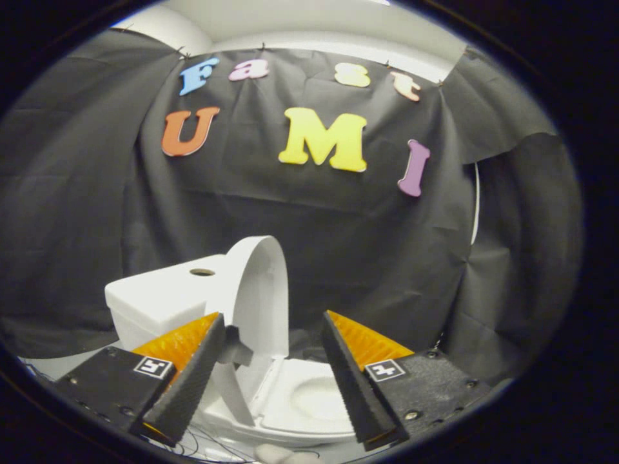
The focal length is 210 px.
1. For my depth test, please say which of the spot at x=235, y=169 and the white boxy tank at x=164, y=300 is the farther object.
the spot at x=235, y=169
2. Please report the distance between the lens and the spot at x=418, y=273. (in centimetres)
93.7 centimetres
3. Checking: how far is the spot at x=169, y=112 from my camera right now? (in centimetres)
75.9 centimetres
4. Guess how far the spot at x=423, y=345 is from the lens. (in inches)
35.0 inches
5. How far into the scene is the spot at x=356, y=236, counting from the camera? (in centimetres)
95.4 centimetres
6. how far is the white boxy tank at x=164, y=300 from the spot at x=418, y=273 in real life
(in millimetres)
1054 millimetres
